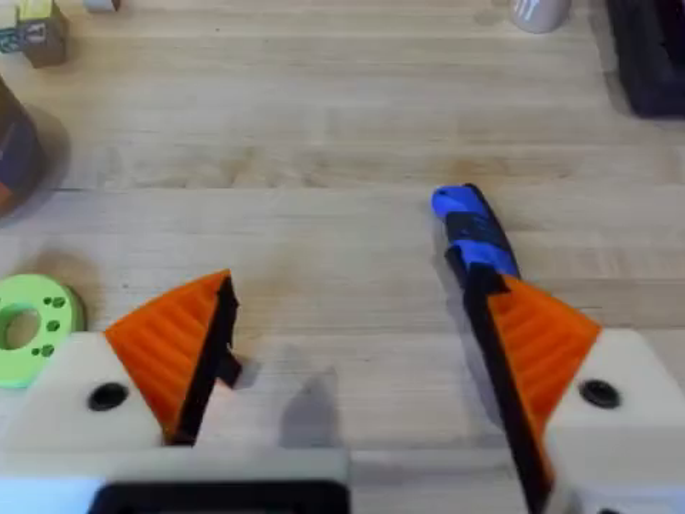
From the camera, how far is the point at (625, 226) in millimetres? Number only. 478
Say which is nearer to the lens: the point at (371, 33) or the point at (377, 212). point at (377, 212)
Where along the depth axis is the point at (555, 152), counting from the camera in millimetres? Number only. 507
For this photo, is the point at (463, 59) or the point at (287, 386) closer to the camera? point at (287, 386)
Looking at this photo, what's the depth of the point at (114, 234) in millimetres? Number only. 460
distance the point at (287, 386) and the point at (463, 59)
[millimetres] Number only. 380
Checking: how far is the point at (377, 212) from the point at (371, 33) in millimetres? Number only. 217
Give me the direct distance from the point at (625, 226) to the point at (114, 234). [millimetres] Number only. 460
